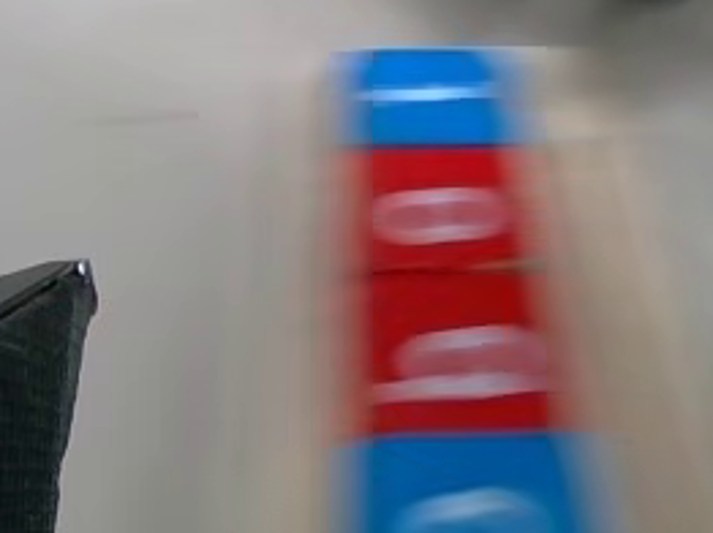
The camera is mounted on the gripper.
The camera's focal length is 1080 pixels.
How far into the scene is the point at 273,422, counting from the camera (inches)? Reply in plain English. It's roughly 6.5 inches from the lens.
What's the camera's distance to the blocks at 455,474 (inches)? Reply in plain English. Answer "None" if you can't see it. Around 5.9 inches.
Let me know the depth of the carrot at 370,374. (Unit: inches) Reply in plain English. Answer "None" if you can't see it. None
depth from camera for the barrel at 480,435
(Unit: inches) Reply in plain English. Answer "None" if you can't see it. None
